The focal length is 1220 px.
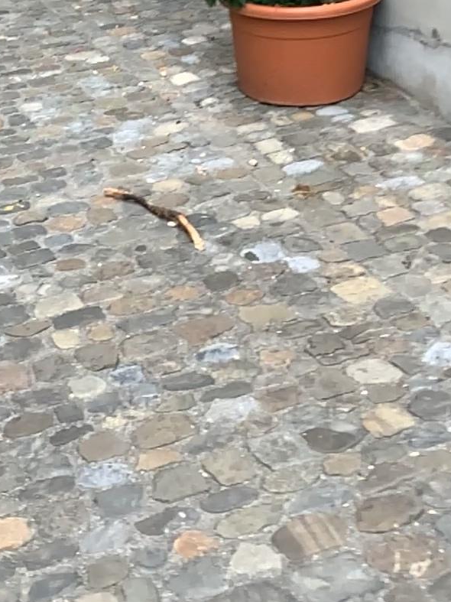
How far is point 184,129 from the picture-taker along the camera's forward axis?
153 inches

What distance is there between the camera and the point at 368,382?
8.80 ft

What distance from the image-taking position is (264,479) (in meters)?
2.41

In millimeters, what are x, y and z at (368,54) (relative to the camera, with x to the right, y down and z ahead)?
(501, -857, 4252)

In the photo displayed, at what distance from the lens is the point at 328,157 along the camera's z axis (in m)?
3.68

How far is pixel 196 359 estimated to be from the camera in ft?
9.10

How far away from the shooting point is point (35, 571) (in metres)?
2.20

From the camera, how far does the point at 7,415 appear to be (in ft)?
8.48

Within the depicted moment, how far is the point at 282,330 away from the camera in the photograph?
287cm

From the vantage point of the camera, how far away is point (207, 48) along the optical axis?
14.9ft
